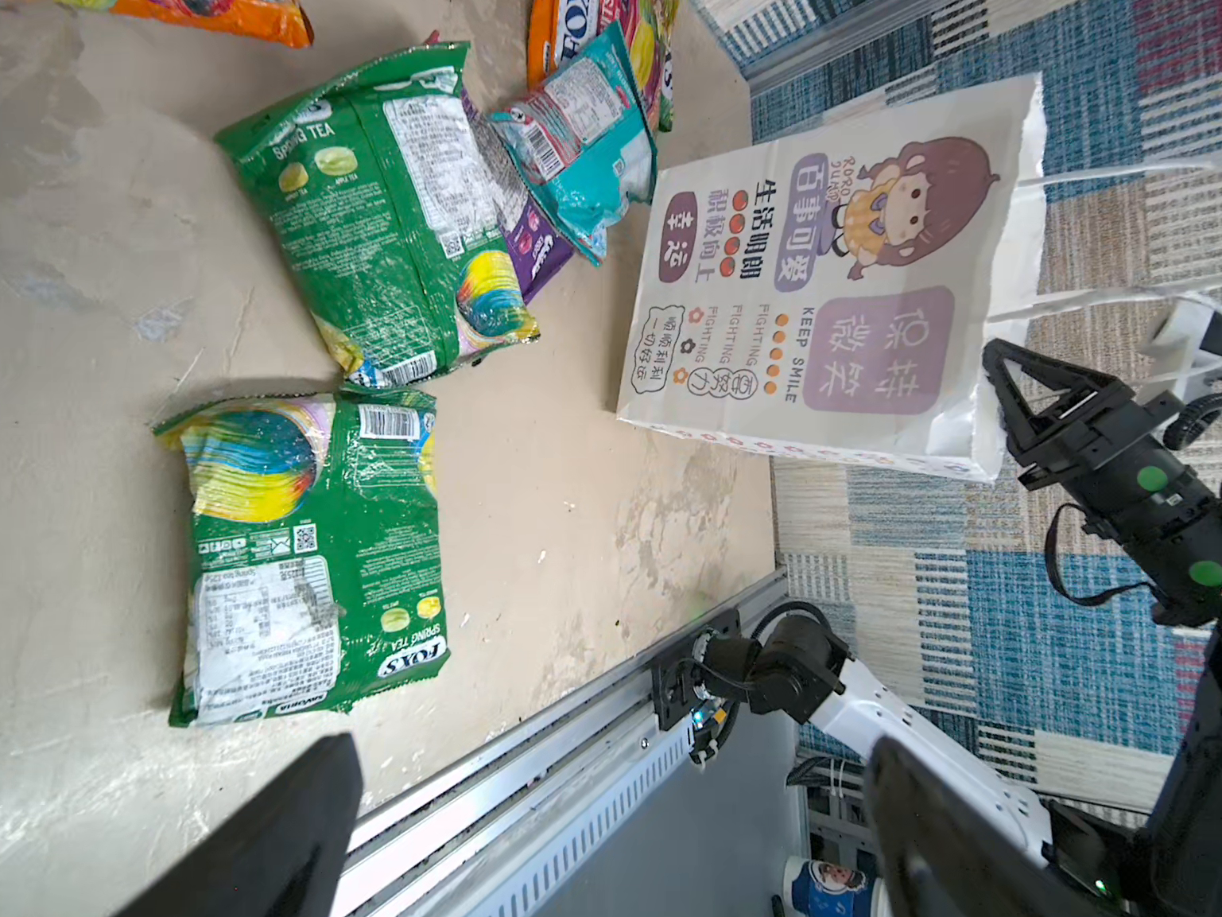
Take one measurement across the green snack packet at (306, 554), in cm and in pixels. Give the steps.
Physical size ≈ 12.1 cm
Edges: (190, 561), (438, 547)
Size in pixels = √((438 - 190)² + (561 - 547)²) = 248 px
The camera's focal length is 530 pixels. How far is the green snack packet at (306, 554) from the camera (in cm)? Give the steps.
Distance from the camera = focal length · physical size / size in pixels = 530 · 12.1 / 248 = 25.9 cm
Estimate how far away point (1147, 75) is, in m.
0.593
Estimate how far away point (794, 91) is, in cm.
83.0
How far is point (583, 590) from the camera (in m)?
0.455
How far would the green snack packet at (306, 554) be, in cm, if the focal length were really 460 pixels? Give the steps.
Distance from the camera = focal length · physical size / size in pixels = 460 · 12.1 / 248 = 22.4 cm
